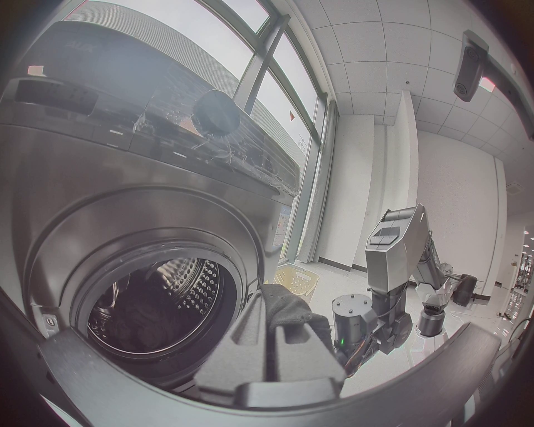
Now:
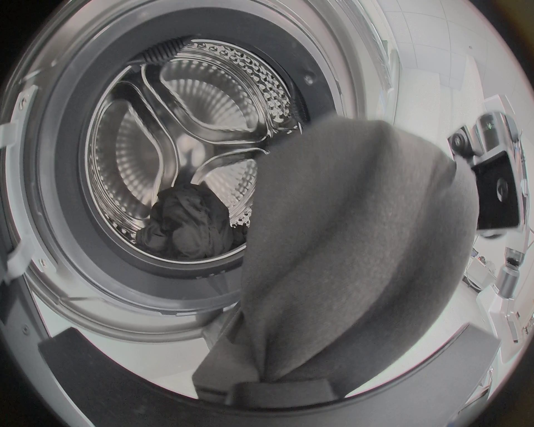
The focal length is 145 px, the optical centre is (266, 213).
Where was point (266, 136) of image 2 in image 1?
hidden
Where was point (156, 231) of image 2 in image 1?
[122, 325]
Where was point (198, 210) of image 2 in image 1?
[152, 314]
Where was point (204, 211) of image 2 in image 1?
[156, 312]
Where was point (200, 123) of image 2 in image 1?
hidden
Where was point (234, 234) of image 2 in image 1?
[181, 319]
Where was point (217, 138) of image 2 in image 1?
hidden
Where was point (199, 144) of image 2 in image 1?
hidden
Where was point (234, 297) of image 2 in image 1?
[185, 371]
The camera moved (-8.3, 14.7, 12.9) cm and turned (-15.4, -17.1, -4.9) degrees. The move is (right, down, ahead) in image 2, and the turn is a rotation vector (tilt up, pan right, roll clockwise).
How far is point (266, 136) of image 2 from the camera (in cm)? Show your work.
Same point in image 1: hidden, so can't triangulate
Estimated depth ≈ 43.4 cm
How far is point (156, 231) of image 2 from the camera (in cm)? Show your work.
Same point in image 1: (122, 325)
Lens distortion: too large to triangulate
Estimated depth ≈ 25.2 cm
